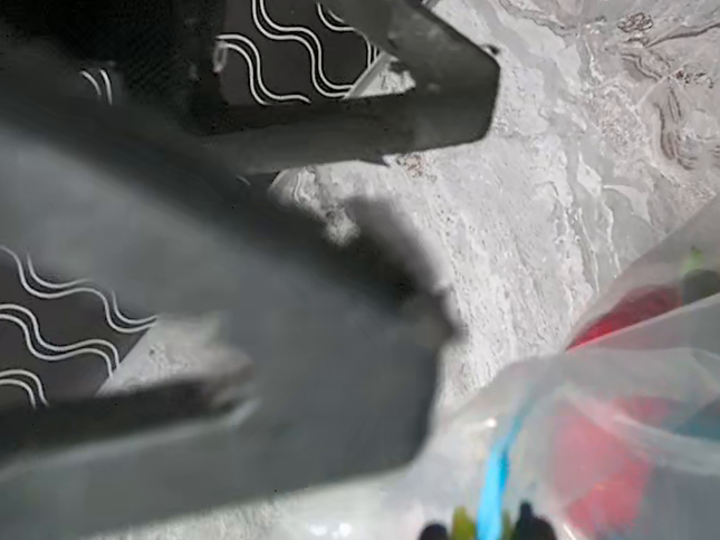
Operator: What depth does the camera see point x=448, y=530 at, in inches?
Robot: 4.0 in
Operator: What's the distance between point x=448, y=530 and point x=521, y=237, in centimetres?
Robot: 37.1 cm
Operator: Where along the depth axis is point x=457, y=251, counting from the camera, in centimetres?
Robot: 48.3 cm
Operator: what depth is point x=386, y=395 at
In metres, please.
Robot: 0.065 m
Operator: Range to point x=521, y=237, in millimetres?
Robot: 459 mm
